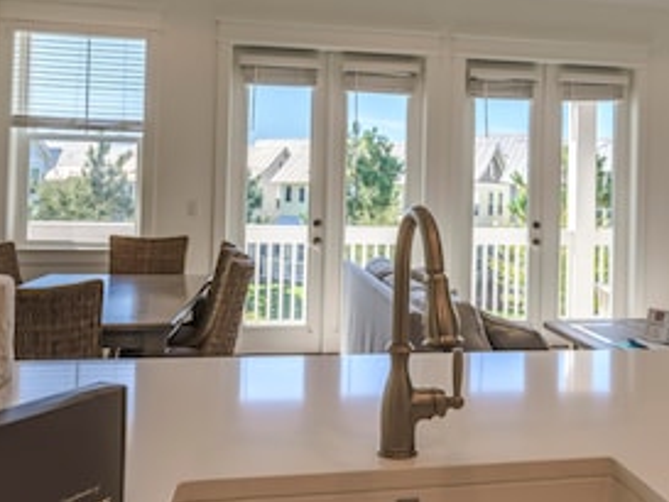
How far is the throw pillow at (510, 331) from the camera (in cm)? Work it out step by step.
Endpoints: (484, 328), (549, 347)
Physical size ≈ 25.2 cm
Size in the image = √((549 - 484)² + (347 - 328)²) = 68 px
Focal length ≈ 740 px
Distance from the camera = focal length × physical size / size in the image = 740 × 25.2 / 68 = 274.2 cm
